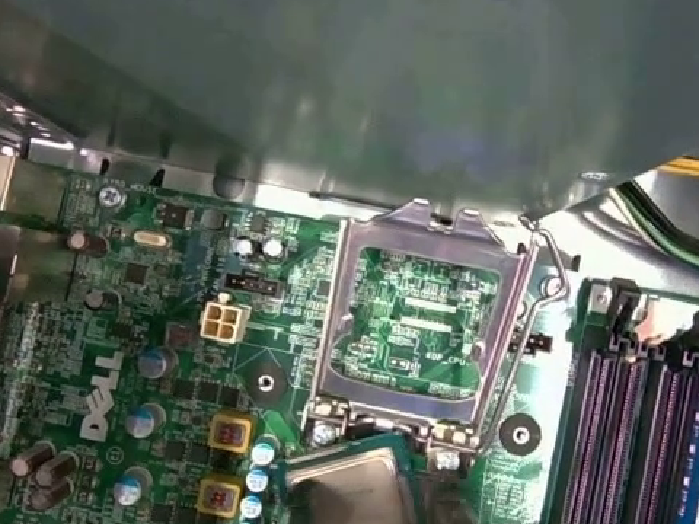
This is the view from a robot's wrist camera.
Of the spot at pixel 434,323 and the spot at pixel 551,197, the camera is farther from the spot at pixel 434,323.
Of the spot at pixel 412,54 and the green motherboard located at 98,361, the camera is farther from the green motherboard located at 98,361.
The segment joining the green motherboard located at 98,361 and the spot at pixel 401,520 has a length of 9.8 cm.
The distance between the lens and the spot at pixel 123,396 is 16.5 cm.
From where the picture was taken, the spot at pixel 233,246 is about 15.7 cm away.
From the viewpoint of this photo, the spot at pixel 130,434 is 15.5 cm away.
From where the picture was taken, the spot at pixel 401,520 is about 15.6 cm away.
